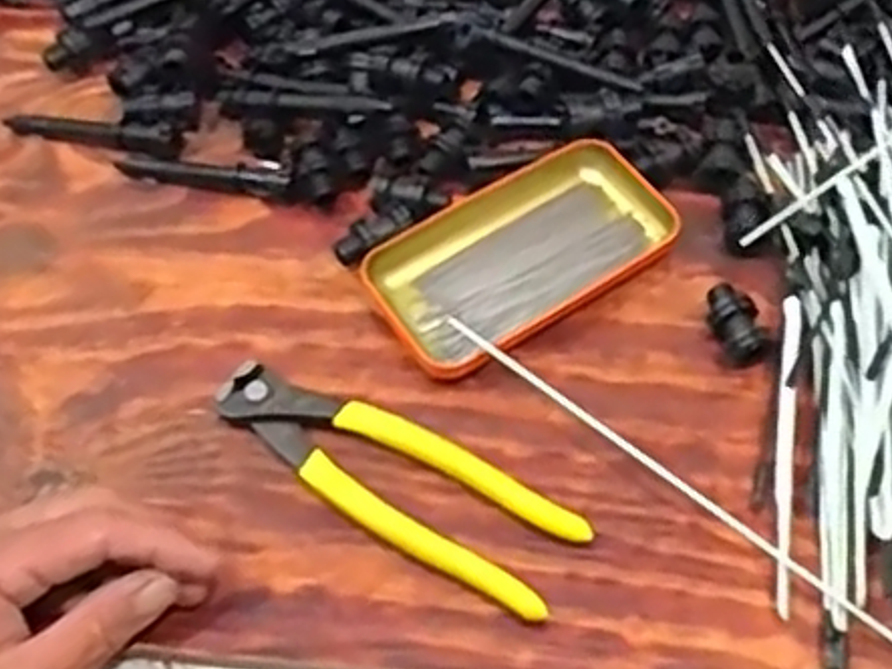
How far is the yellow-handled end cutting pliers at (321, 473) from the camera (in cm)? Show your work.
Edges: (253, 361), (581, 545)
Physical size across the line of sight ≈ 15.6 cm
Size in pixels = √((581 − 253)² + (545 − 361)²) = 376 px
Focal length ≈ 1160 px
Distance = focal length × physical size / size in pixels = 1160 × 15.6 / 376 = 48.1 cm
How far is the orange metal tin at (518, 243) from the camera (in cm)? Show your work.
Edges: (393, 332), (645, 178)
Physical size across the line of sight ≈ 14.0 cm
Size in pixels = √((645 − 393)² + (332 − 178)²) = 295 px
Distance = focal length × physical size / size in pixels = 1160 × 14.0 / 295 = 55.1 cm
